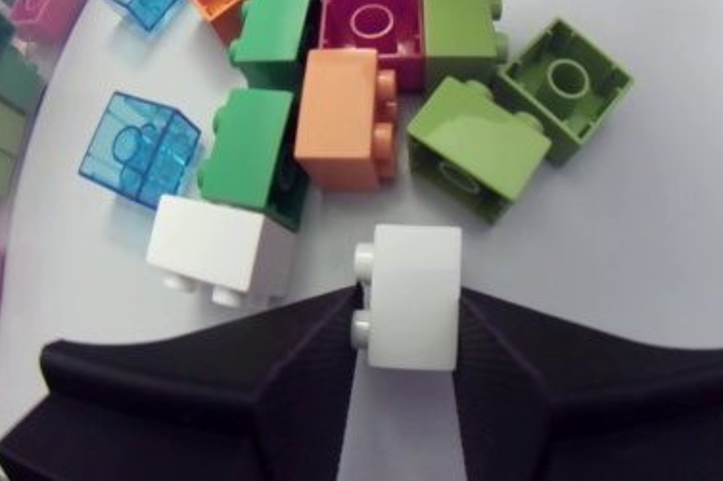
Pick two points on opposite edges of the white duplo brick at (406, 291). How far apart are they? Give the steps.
Physical span: about 3.1 cm
Endpoints: (404, 369), (409, 226)
Span in the image = sqrt((409 - 404)^2 + (369 - 226)^2) = 143 px
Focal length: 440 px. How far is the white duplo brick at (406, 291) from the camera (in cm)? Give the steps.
Depth = focal length * physical span / span in the image = 440 * 3.1 / 143 = 9.5 cm
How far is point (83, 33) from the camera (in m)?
0.163
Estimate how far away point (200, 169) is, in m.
0.107
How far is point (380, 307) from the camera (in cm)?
8.8
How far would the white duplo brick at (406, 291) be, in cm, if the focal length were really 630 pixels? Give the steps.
Depth = focal length * physical span / span in the image = 630 * 3.1 / 143 = 13.7 cm
